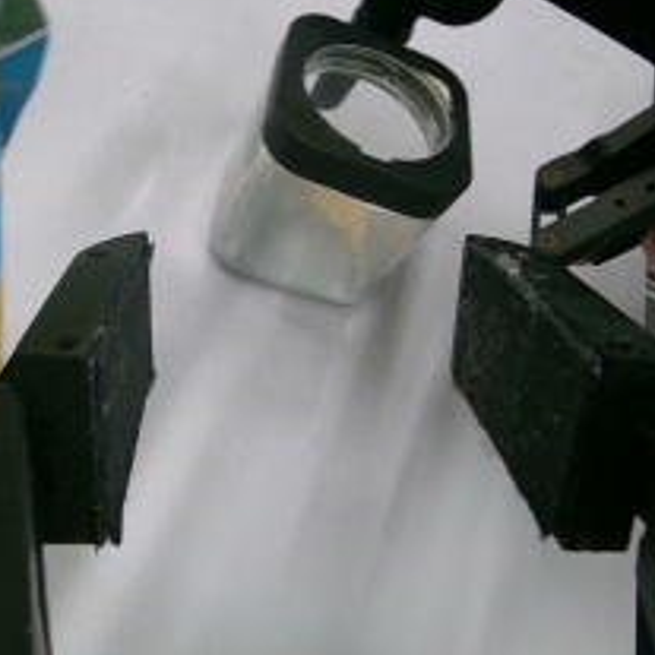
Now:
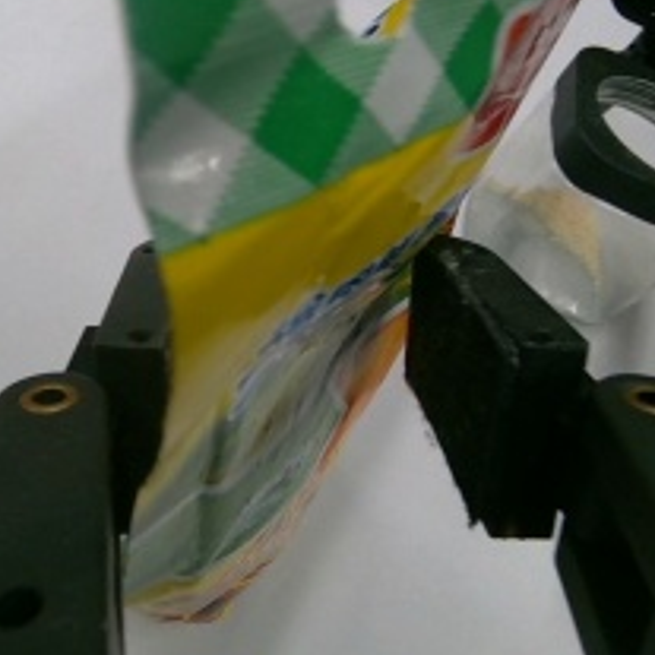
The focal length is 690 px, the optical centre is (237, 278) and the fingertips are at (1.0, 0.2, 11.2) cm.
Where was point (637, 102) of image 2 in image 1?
[368, 71]
